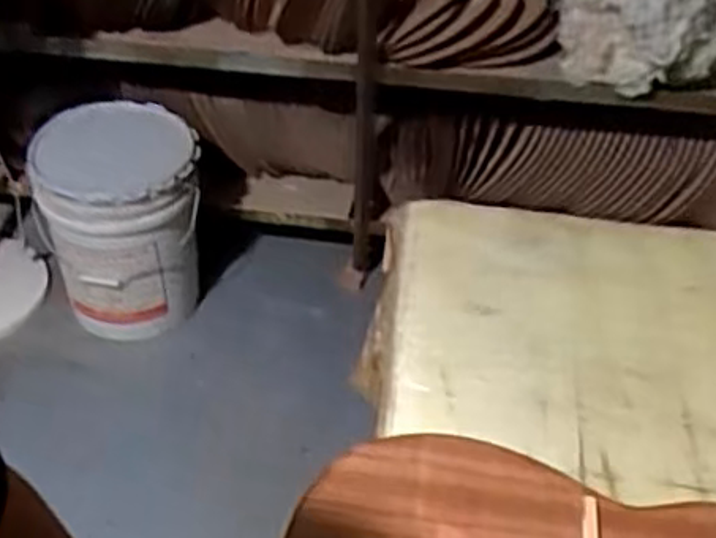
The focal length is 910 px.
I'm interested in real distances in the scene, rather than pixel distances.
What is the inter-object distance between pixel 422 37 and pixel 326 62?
0.236 metres

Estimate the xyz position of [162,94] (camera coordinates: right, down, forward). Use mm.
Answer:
(-419, -374, 1931)

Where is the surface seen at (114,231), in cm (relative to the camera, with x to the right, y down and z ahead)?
(-44.6, -6.8, 164.9)

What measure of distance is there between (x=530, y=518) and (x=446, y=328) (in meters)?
0.241

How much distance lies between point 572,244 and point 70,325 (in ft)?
4.510

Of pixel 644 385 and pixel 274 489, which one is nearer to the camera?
pixel 644 385

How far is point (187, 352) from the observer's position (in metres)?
1.851

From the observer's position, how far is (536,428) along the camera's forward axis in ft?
2.298

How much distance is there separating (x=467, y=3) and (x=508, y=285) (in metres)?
0.819

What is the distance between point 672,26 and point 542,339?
2.560ft

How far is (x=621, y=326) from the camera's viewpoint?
0.766m

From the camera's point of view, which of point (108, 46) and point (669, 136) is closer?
point (669, 136)

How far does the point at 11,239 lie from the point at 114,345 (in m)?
0.424

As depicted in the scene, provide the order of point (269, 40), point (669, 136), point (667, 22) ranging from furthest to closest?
point (269, 40), point (669, 136), point (667, 22)

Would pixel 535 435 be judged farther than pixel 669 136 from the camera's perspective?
No

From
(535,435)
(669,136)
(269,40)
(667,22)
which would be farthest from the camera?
(269,40)

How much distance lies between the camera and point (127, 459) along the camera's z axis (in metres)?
1.788

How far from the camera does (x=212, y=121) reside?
2051mm

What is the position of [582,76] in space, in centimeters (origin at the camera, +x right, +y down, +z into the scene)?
(37.0, -31.8, 152.6)

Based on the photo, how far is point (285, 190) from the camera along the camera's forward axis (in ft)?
6.567

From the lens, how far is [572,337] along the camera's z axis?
2.466 feet

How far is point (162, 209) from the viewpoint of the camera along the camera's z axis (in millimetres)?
1671

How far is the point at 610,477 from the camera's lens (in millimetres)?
655
